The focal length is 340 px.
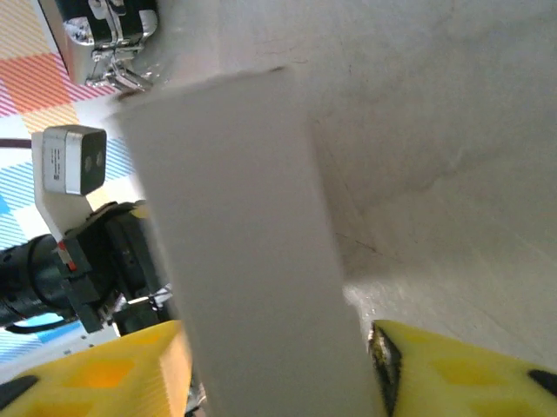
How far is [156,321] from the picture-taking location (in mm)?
547

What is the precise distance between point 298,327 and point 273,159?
0.031 meters

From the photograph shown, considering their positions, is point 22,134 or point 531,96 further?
point 22,134

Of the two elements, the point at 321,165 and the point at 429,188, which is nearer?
the point at 429,188

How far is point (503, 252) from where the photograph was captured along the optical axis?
0.092m

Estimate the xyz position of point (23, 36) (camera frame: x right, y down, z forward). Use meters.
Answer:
(-0.417, -0.288, 0.562)

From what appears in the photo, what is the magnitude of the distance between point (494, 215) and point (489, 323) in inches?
1.47

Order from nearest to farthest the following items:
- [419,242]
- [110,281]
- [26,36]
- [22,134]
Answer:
[419,242], [110,281], [26,36], [22,134]

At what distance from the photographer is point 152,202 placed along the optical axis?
0.189 feet

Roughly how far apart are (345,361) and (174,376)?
0.117ft

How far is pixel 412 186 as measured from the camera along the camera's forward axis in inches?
4.38

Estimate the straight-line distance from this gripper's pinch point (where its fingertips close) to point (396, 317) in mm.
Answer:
73

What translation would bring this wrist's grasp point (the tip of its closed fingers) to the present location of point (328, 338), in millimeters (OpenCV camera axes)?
(9, -11, -29)

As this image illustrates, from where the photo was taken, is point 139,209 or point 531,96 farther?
point 139,209

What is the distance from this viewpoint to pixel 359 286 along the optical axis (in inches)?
6.31

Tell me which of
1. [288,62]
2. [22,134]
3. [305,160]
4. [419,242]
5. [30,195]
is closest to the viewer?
[305,160]

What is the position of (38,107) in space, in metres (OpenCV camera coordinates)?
(-0.427, -0.186, 0.613)

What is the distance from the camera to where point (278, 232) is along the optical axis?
0.061 meters

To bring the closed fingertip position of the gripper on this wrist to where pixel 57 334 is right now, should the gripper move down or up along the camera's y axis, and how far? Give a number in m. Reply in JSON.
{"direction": "down", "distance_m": 0.227}

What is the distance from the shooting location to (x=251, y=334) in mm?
62

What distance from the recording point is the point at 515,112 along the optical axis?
0.077 metres

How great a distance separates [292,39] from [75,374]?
0.427 ft

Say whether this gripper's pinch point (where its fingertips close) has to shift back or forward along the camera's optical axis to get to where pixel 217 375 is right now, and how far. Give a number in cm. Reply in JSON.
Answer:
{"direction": "back", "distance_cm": 3.1}

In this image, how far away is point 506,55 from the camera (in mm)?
75

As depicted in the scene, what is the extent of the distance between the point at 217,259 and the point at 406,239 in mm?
85

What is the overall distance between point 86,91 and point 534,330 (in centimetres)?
74.0

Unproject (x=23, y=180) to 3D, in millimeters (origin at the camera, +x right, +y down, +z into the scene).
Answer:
(-481, -57, 650)
